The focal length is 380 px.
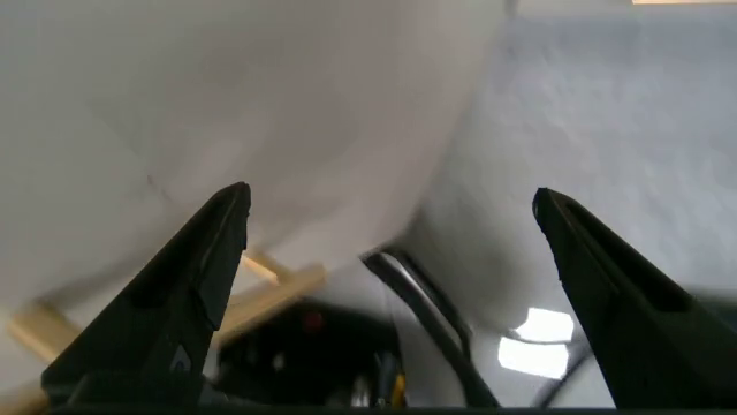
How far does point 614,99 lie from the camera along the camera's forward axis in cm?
66.7

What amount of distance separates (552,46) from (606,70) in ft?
0.340

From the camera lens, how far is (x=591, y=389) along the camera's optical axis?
2.271 feet

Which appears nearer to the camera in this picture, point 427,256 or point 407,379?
point 407,379

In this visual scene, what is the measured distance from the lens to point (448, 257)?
0.764 meters

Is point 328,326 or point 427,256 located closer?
point 328,326

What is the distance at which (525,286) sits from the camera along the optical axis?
0.732 m

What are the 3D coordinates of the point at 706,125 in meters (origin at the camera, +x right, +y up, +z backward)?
(0.577, 0.137, -0.636)

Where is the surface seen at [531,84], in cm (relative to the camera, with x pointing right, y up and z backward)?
(30.2, 22.3, -69.2)

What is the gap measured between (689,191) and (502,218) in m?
0.309

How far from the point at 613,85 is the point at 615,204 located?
0.213m

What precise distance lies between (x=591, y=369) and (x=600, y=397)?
0.177 feet

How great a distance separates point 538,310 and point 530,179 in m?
0.257

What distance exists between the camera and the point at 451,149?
0.739 m

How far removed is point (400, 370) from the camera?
544 mm

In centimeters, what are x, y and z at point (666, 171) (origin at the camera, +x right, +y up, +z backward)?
(52.0, 6.0, -65.0)

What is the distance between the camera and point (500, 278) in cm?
74.3

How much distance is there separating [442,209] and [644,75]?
42.2cm

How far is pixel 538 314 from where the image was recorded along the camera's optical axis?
731 mm

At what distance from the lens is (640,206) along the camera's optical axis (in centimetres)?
66.3
